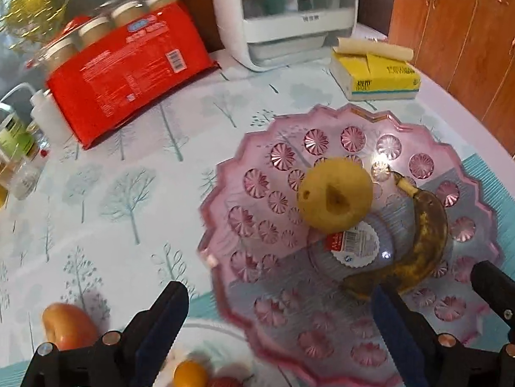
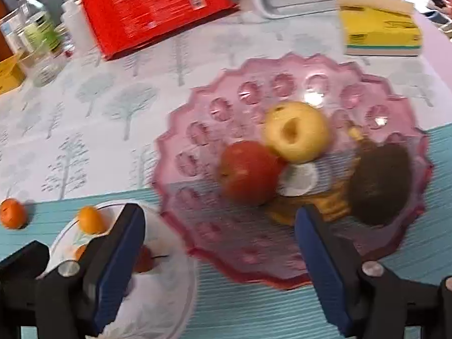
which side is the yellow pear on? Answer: right
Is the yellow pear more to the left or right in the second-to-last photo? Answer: right
